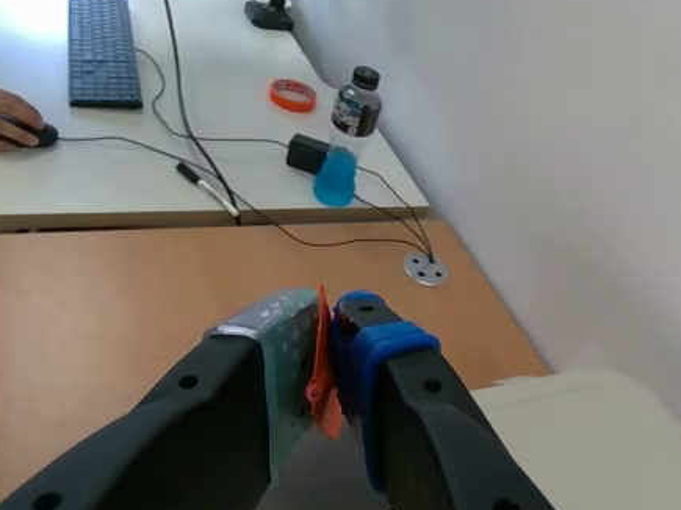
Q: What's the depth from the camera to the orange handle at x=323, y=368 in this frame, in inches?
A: I'd estimate 4.9 inches.
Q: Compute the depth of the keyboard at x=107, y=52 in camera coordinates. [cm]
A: Approximately 115.3 centimeters.
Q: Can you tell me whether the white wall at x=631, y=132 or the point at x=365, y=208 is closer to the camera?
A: The white wall at x=631, y=132.
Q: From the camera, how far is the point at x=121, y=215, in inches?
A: About 34.4 inches from the camera.
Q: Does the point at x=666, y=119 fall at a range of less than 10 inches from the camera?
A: No.
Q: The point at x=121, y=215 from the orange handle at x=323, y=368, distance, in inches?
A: Roughly 31.9 inches in a straight line.
